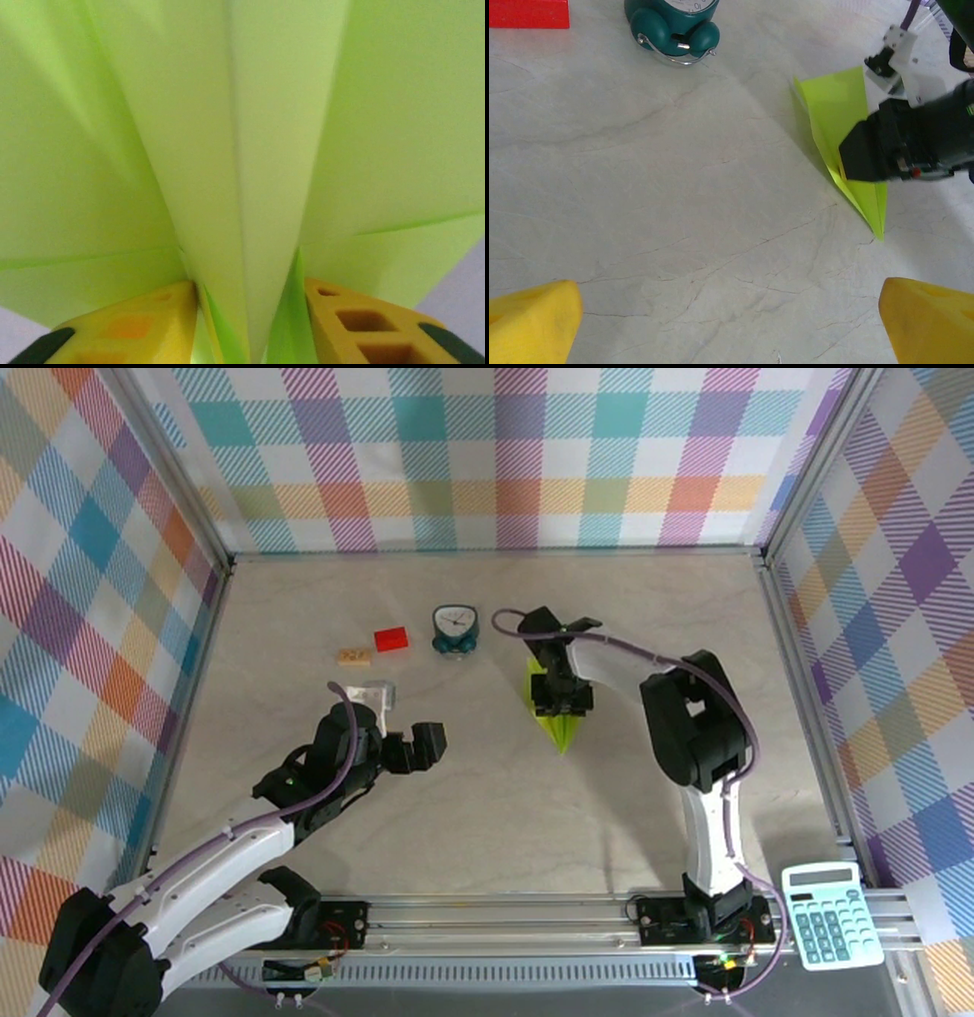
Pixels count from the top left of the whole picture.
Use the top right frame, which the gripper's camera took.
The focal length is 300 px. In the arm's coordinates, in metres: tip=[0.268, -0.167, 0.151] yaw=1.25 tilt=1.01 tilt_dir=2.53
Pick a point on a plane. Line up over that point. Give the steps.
Plane: at (841, 106)
Where the gripper would land: (648, 320)
Offset right in the image ≈ 0.188 m
Offset up in the image ≈ 0.226 m
Image right, in the arm's axes = (cos(yaw), sin(yaw)) = (cos(1.25), sin(1.25)) = (0.315, 0.949)
Image up, in the arm's axes = (-sin(yaw), cos(yaw)) = (-0.949, 0.315)
Move = offset right * image right + offset up * image up = 0.188 * (0.315, 0.949) + 0.226 * (-0.949, 0.315) = (-0.155, 0.250) m
Target = tip + move = (0.268, -0.167) + (-0.155, 0.250) = (0.113, 0.083) m
Length of the move = sqrt((-0.155)^2 + 0.250^2) = 0.294 m
Lined up to begin with (within 0.02 m)? 0.294 >= 0.02, so no
